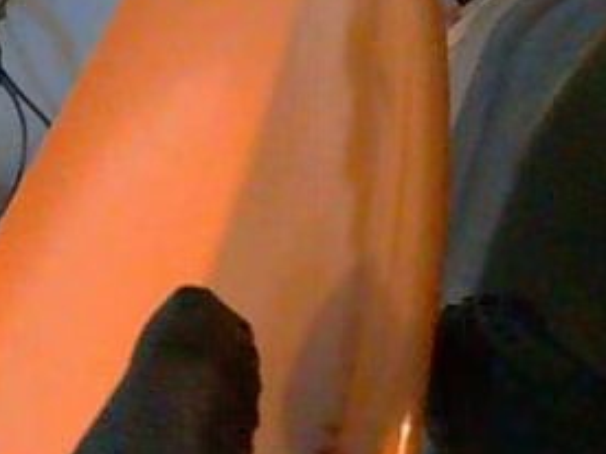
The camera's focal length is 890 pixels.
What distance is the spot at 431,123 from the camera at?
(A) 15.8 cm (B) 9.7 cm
B
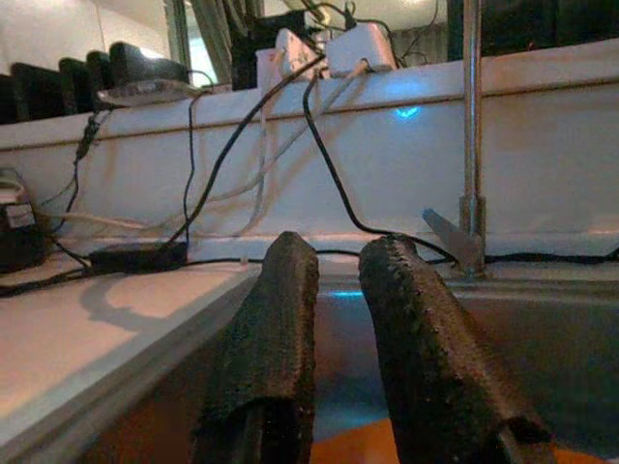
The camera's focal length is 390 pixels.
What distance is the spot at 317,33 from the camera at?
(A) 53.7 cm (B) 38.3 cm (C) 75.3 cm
A
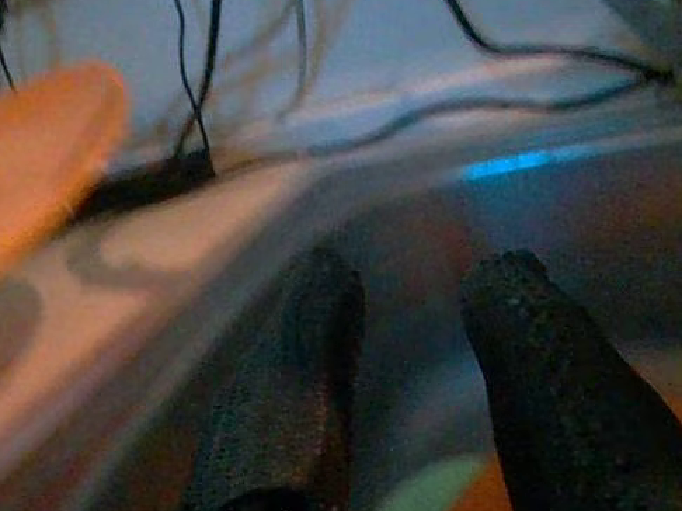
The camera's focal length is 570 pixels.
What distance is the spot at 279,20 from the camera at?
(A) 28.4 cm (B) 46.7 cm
B
